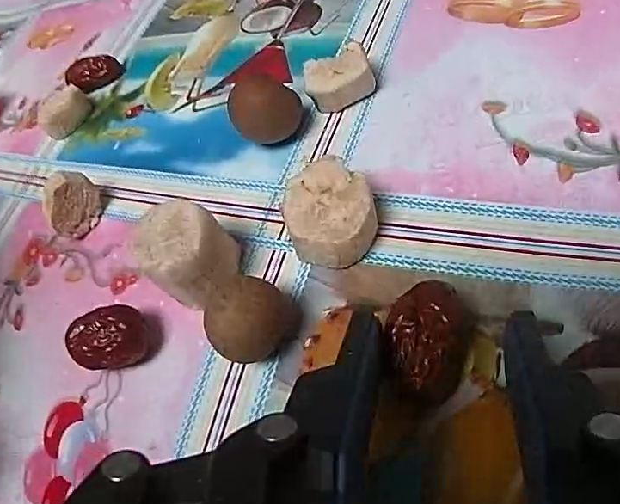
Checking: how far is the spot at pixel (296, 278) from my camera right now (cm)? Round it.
15 centimeters

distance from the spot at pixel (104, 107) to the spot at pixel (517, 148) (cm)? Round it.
19 centimeters

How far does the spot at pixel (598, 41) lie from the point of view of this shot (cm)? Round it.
16 centimeters

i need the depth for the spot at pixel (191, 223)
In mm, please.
141 millimeters

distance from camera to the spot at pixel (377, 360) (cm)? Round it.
10 centimeters

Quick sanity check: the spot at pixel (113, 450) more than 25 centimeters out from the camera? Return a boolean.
False

